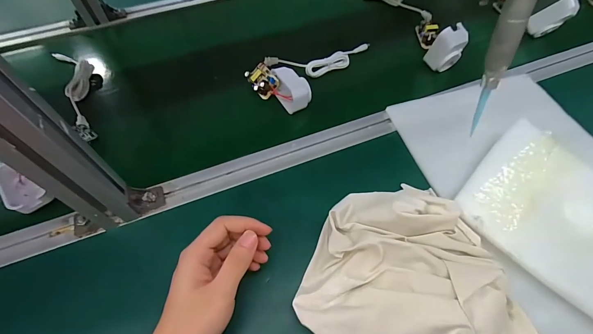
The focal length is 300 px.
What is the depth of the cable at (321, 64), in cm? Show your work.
Edges: (263, 61), (368, 46)
Actual size: about 17.6 cm
Apparent size = sqrt((368 - 263)^2 + (61 - 46)^2) = 106 px
Distance = focal length * actual size / apparent size = 300 * 17.6 / 106 = 49.8 cm
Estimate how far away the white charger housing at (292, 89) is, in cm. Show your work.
Edges: (283, 66), (293, 113)
Actual size: about 7.2 cm
Apparent size = sqrt((293 - 283)^2 + (113 - 66)^2) = 48 px
Distance = focal length * actual size / apparent size = 300 * 7.2 / 48 = 45.0 cm
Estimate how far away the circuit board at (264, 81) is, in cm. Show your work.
Edges: (245, 71), (267, 99)
Actual size: about 5.6 cm
Apparent size = sqrt((267 - 245)^2 + (99 - 71)^2) = 36 px
Distance = focal length * actual size / apparent size = 300 * 5.6 / 36 = 46.7 cm
